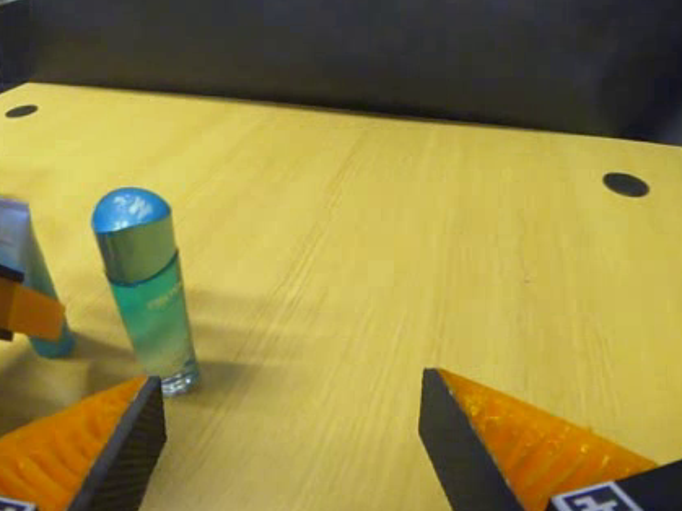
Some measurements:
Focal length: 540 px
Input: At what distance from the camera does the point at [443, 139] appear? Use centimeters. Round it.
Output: Somewhere near 64 centimetres.
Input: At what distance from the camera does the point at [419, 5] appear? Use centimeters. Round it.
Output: Somewhere near 60 centimetres.
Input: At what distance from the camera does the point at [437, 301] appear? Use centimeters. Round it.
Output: Somewhere near 39 centimetres.
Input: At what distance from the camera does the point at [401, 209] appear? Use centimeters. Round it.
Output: Somewhere near 50 centimetres.
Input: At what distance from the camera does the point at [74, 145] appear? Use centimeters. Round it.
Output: Somewhere near 61 centimetres.
